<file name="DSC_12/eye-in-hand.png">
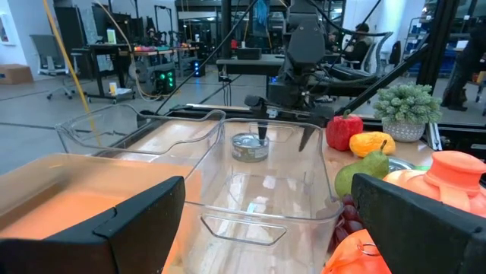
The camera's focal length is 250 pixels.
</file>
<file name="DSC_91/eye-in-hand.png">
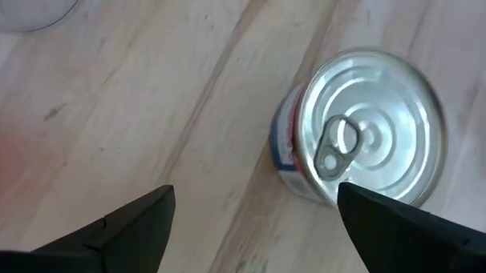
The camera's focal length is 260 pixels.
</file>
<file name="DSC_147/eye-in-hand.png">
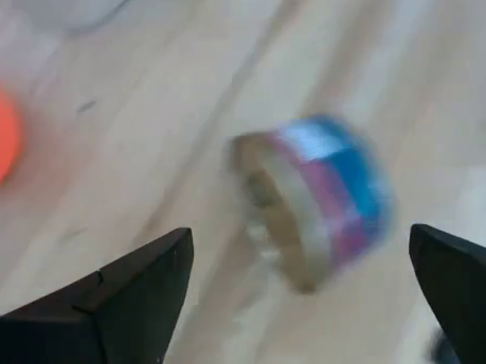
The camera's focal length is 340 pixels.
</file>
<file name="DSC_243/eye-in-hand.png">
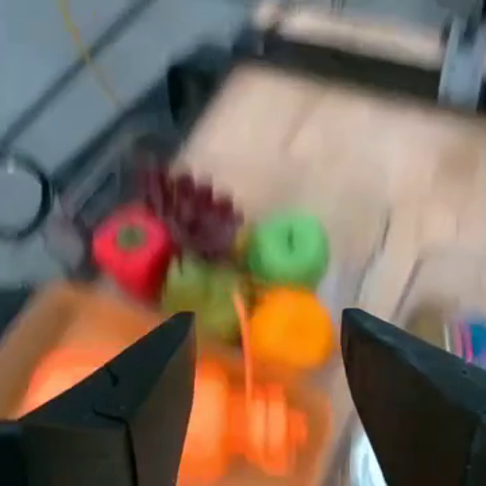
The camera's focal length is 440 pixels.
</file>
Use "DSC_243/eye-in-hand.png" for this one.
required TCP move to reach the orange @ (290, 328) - Right by 37 mm / down by 114 mm / forward by 193 mm.
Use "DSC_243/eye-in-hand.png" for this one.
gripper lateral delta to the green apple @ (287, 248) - Right by 39 mm.
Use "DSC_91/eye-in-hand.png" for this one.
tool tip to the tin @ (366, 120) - 66 mm.
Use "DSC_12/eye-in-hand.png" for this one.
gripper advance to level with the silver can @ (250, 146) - 354 mm.
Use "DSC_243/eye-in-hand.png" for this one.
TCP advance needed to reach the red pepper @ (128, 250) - 241 mm.
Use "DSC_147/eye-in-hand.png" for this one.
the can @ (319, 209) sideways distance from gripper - Right by 10 mm.
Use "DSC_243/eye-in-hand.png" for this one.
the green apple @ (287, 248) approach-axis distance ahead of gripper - 248 mm.
